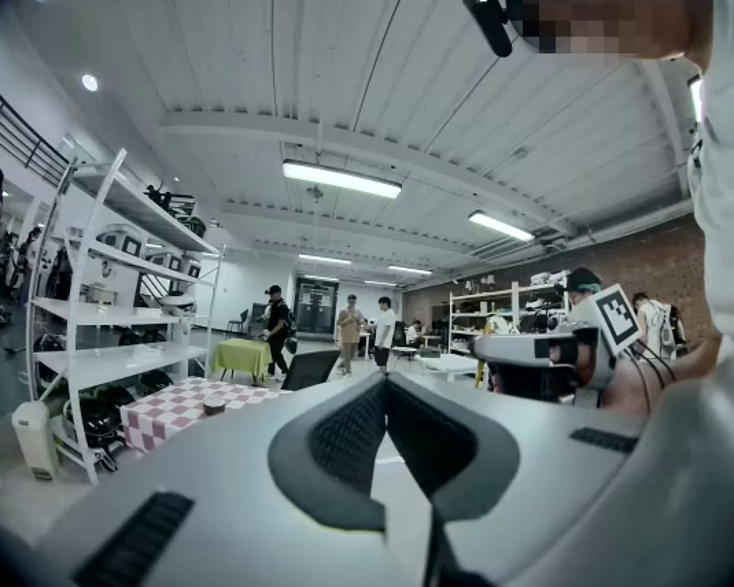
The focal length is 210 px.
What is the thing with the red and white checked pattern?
It is a table covered with a checked cloth.

delta depth pixel (x=249, y=264) vs pixel (x=432, y=129) (cm)?
413

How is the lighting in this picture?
Bright overhead lights, slightly washed out

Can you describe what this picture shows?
It is a wide-angle view from a gripper in a large workshop-like room with white shelves, covered tables, ceiling lights and several people in the background.

Pixel (x=372, y=312) is how far from the camera (cm)?
549

